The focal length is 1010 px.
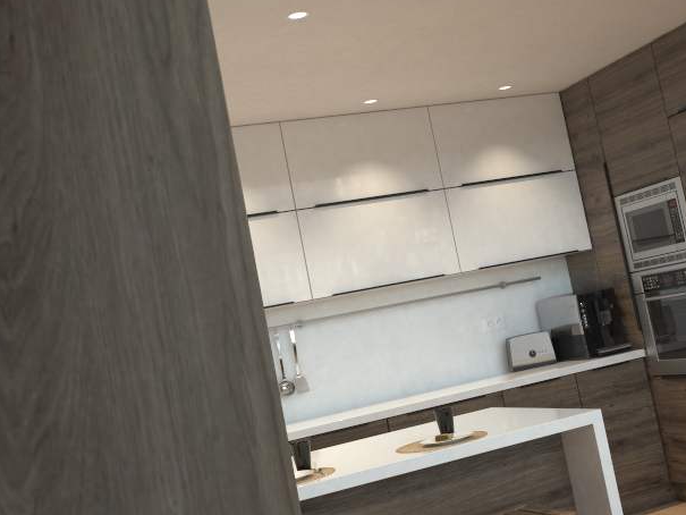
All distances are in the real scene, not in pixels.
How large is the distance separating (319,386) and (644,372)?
1784 mm

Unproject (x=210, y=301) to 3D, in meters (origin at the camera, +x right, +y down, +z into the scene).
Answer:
(-0.07, 0.02, 0.57)

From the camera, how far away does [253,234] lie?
514cm

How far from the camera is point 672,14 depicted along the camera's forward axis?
452 cm

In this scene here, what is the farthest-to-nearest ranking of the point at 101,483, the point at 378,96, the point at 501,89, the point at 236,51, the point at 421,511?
the point at 501,89 > the point at 378,96 > the point at 236,51 > the point at 421,511 > the point at 101,483

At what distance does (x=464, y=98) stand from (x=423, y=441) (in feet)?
9.01

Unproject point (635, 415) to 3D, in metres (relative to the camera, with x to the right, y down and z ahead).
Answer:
(1.59, 0.86, 5.40)

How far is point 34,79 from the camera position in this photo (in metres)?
0.55

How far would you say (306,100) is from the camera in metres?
4.91

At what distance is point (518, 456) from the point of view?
341cm

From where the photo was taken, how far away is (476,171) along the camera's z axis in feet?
18.4

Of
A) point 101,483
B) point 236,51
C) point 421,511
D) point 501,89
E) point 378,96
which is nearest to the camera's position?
point 101,483

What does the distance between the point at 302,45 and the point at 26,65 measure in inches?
138

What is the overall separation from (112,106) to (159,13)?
6 centimetres

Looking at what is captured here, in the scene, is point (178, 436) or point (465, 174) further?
point (465, 174)

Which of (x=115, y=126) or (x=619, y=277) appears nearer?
(x=115, y=126)

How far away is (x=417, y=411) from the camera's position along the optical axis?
500 cm

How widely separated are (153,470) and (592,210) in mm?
5406

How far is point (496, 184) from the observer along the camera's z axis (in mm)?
5622

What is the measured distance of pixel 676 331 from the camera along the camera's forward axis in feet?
21.9

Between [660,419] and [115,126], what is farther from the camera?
[660,419]

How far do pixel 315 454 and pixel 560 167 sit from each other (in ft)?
9.18

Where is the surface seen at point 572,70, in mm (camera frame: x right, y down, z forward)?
(1236, -1007, 5337)
